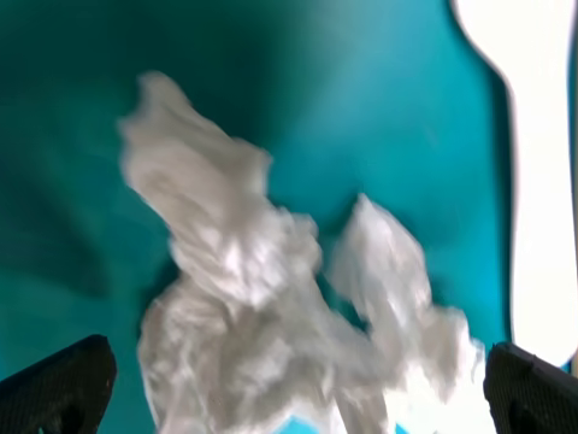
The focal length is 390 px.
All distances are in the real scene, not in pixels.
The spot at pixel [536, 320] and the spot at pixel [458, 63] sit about 8cm from each other.
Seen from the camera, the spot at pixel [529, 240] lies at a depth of 11cm.
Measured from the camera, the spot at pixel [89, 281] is 11cm away.
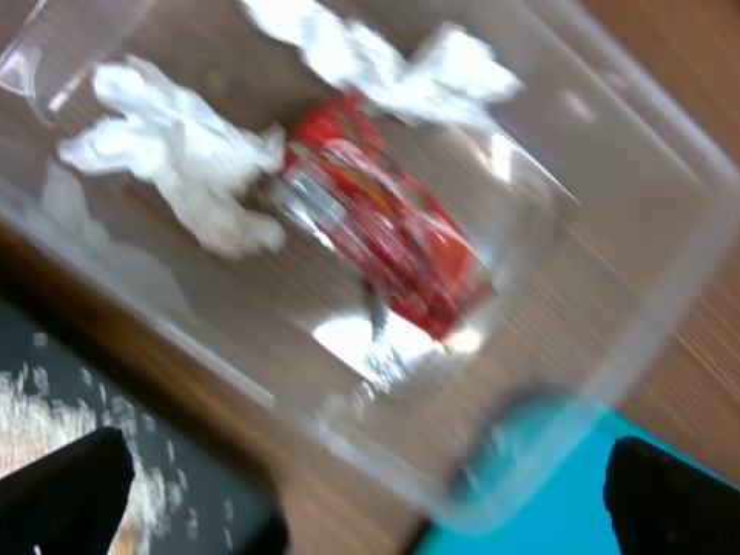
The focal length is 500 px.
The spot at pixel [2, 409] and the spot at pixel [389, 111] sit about 25cm from each other.
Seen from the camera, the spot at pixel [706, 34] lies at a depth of 30cm.
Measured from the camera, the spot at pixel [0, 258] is 26cm away.
